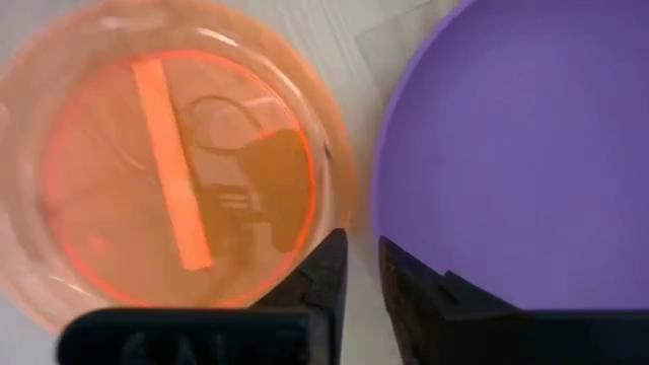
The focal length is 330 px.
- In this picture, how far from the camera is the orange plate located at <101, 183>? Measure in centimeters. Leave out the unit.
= 15.4
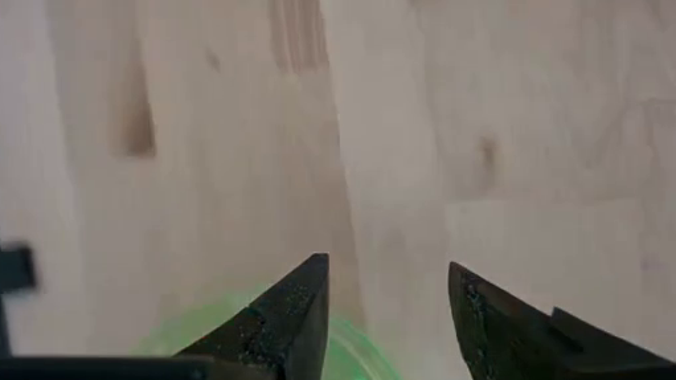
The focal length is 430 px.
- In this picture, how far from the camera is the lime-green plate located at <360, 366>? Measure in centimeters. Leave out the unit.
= 22.5
